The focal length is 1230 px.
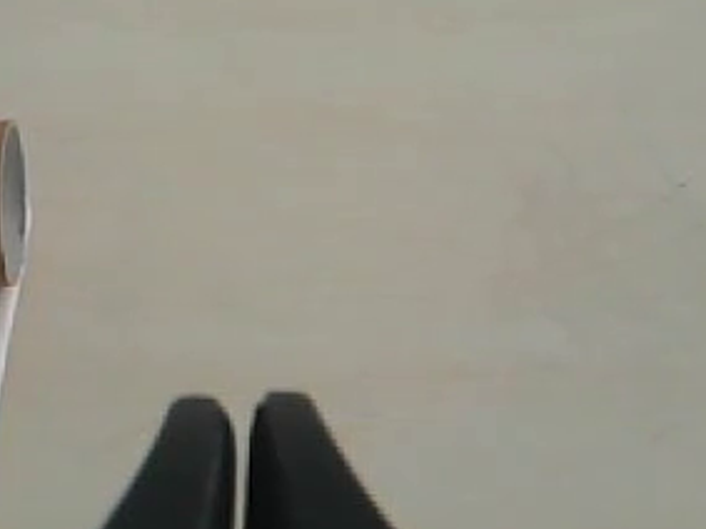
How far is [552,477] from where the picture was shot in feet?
1.143

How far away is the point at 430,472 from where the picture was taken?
346 mm

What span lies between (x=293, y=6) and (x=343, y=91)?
7.2 cm

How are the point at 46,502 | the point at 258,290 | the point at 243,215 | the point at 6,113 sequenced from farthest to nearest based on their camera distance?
1. the point at 6,113
2. the point at 243,215
3. the point at 258,290
4. the point at 46,502

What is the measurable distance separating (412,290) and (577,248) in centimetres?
6.2

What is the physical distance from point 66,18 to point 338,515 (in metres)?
0.460

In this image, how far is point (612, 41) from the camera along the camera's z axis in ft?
1.740

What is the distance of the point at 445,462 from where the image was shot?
1.146ft

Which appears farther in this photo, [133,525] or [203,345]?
[203,345]

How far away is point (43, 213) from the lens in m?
0.420

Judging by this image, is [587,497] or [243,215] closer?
[587,497]

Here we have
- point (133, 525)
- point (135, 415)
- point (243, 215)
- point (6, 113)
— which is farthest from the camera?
point (6, 113)

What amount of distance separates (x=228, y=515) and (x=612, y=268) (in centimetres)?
33.5

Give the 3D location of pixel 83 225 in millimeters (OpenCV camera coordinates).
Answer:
(-92, -13, 415)

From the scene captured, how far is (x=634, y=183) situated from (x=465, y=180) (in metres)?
0.061

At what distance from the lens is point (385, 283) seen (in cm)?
40.4

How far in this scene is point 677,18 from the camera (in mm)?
549

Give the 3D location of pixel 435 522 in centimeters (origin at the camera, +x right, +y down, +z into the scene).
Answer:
(2.1, 6.7, 33.4)

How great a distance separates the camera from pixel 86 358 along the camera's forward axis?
368 mm

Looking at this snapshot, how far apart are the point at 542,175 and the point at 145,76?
0.163 metres

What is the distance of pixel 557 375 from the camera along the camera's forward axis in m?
0.377

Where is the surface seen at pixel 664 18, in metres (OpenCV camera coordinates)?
(0.137, -0.109, 0.548)

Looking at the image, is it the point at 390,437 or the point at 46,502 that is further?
the point at 390,437
